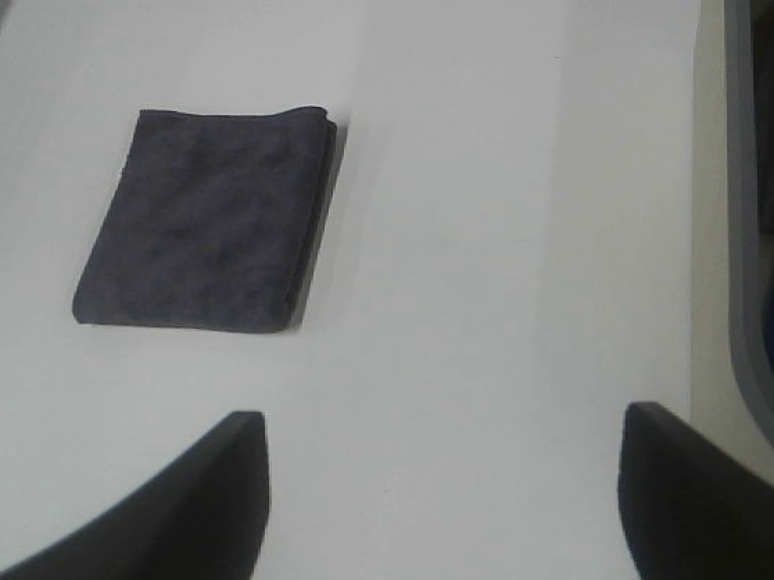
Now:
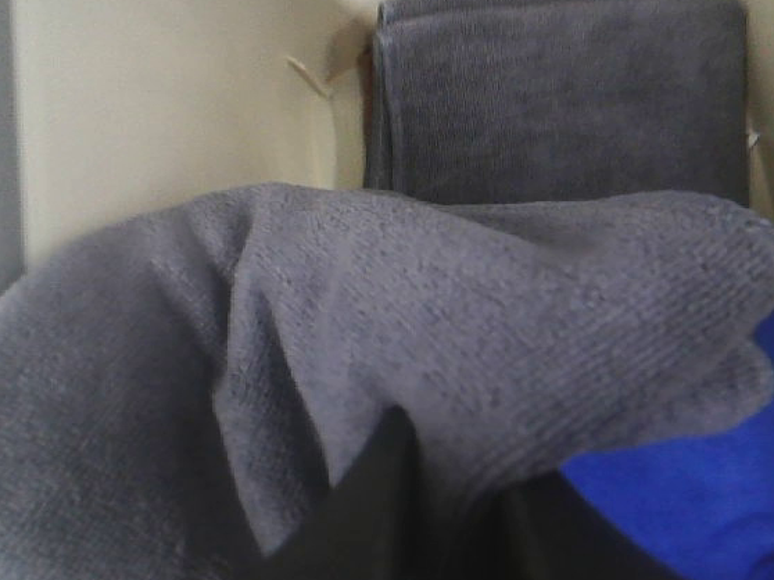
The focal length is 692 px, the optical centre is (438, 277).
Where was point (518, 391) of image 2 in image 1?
out of view
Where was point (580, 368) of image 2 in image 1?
out of view
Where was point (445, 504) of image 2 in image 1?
moved
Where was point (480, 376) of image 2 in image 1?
out of view
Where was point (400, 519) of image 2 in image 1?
on the gripper
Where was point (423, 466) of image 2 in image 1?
moved
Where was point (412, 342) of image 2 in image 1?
out of view
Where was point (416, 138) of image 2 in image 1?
out of view
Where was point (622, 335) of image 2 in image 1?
out of view
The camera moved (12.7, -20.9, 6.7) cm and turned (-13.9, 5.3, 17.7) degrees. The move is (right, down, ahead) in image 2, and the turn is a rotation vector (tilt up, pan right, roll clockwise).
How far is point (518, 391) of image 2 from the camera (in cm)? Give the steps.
In image 1: out of view, so can't triangulate
Depth ≈ 9.0 cm
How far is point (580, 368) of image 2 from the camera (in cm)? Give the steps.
In image 1: out of view, so can't triangulate
Depth ≈ 8.9 cm
